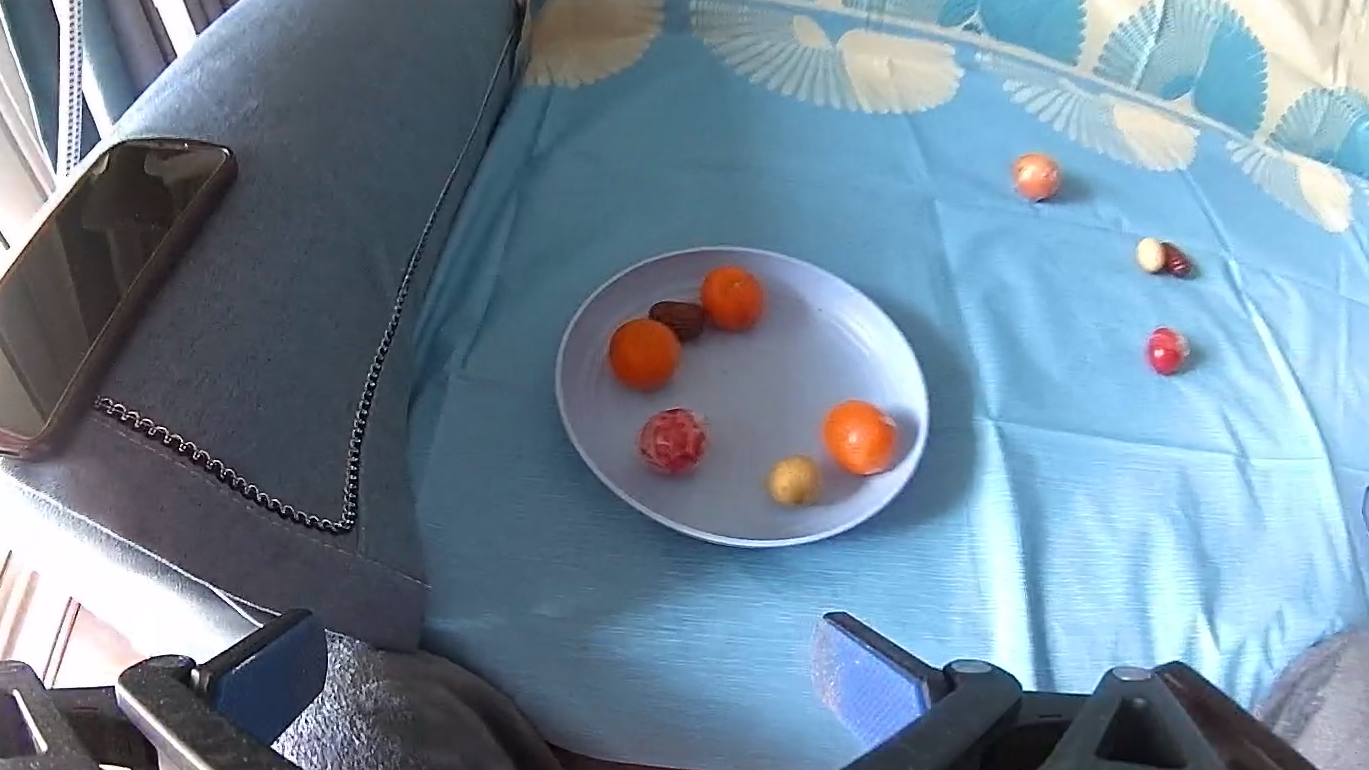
Q1. Is the red fruit seen at (675, 435) small enough across to fit a 3 inches opening? (yes/no)
A1. Yes.

Q2. Which has more distance from the camera: the dark phone or the red fruit seen at (675, 435)? Answer in a sentence.
A2. Of the pair the red fruit seen at (675, 435) and the dark phone, the one farther out is the red fruit.

Q3. How far into the scene is the small pale fruit seen at (792, 480), counting from the camera? Answer in a sentence.
A3. The small pale fruit seen at (792, 480) lies at roughly 13.6 inches from the camera.

Q4. What depth would a depth sensor at the camera report for the pale blue plate? Answer in a sentence.
A4. The pale blue plate appears at a camera distance of 15.8 inches.

